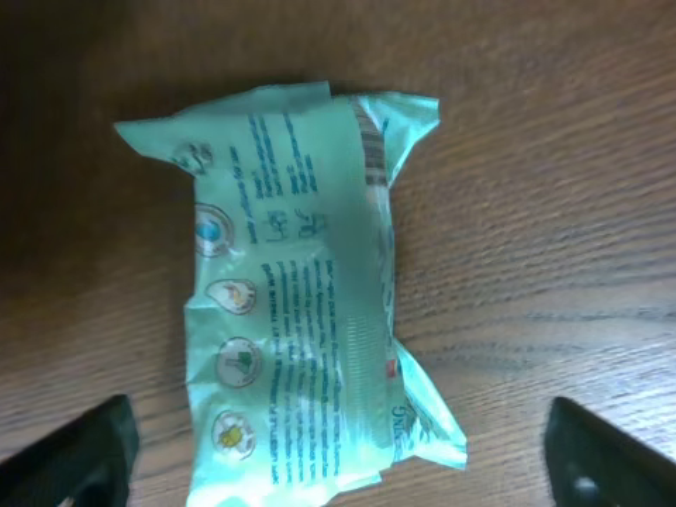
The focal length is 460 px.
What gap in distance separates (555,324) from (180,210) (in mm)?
125

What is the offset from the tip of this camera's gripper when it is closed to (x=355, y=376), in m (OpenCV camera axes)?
(0.004, -0.005, 0.016)

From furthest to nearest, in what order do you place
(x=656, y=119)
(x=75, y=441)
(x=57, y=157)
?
1. (x=57, y=157)
2. (x=656, y=119)
3. (x=75, y=441)

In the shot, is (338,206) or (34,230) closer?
(338,206)

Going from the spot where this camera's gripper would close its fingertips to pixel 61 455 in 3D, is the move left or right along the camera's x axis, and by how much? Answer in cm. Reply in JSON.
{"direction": "left", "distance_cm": 4.4}

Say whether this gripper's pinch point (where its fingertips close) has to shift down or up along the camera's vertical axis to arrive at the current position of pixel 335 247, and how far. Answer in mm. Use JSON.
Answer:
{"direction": "up", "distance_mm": 36}

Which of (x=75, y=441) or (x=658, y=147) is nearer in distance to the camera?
(x=75, y=441)

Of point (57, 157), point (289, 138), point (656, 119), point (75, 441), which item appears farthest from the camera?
point (57, 157)

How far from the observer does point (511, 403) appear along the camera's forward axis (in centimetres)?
14.6

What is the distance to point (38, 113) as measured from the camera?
151 millimetres

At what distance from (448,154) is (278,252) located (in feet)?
0.21

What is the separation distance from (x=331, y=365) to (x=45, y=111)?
127 mm

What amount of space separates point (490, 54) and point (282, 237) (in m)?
0.09

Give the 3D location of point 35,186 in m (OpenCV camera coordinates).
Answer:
(-0.102, -0.023, 0.155)

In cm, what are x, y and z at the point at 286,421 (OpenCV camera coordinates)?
(-1.3, 4.2, 11.3)

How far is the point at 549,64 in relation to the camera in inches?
5.26

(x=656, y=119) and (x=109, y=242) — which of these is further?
(x=109, y=242)

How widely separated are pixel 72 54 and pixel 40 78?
14mm

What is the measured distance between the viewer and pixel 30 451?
0.07 metres

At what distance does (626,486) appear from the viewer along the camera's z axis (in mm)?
68

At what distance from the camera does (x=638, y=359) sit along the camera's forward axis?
5.53 inches

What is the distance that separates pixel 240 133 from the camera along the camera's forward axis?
10.6 cm

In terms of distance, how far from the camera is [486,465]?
14.9 centimetres

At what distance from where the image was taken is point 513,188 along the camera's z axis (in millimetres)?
139

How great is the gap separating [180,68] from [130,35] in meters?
0.02

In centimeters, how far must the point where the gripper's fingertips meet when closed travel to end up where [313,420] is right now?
2.0

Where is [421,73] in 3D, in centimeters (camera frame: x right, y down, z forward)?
(2.5, -5.4, 13.8)
